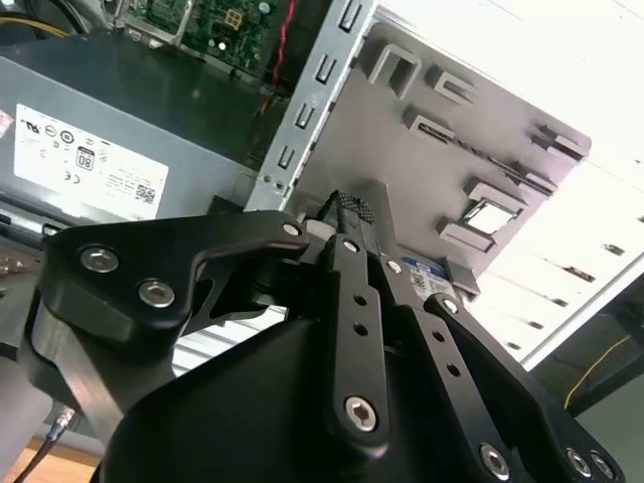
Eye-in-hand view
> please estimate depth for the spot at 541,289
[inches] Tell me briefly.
17.3 inches from the camera.
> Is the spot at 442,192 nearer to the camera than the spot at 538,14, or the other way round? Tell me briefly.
The spot at 538,14, by the look of it.
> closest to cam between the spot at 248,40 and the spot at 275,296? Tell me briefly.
The spot at 275,296.
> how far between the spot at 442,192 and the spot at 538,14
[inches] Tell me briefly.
~6.2 inches
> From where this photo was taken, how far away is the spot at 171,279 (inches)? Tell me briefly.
It's about 3.1 inches away.
